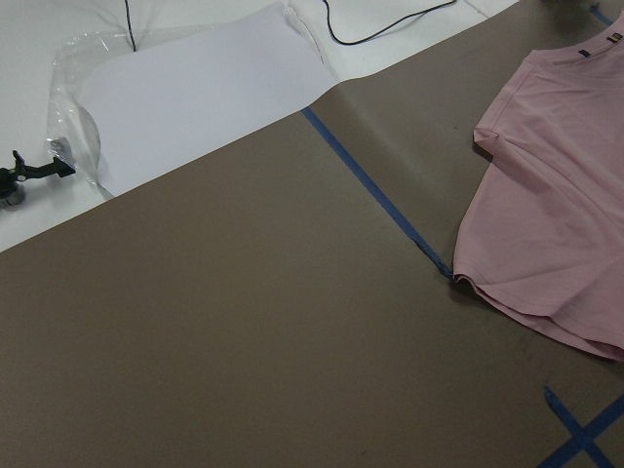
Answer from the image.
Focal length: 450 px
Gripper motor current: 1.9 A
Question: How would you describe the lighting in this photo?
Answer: Dim, with a darker foreground

Question: The spot at pixel (120, 418) and the spot at pixel (141, 96): which is further from the camera? Tell me briefly.
Answer: Probably the spot at pixel (141, 96).

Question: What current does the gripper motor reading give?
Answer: 1.9 A

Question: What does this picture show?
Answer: A pink garment lies on a brown surface marked with blue tape, with a white sheet in clear plastic and some black cables on a white surface beyond.

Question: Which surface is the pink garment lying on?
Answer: The brown surface

Question: So how far away from us is the spot at pixel (86, 215) in this picture? Use centimeters. Tell me briefly.
Answer: About 44.3 cm from the camera.

Question: Is the pale sheet at pixel (196, 93) less than 50 cm from the camera?
Answer: No.

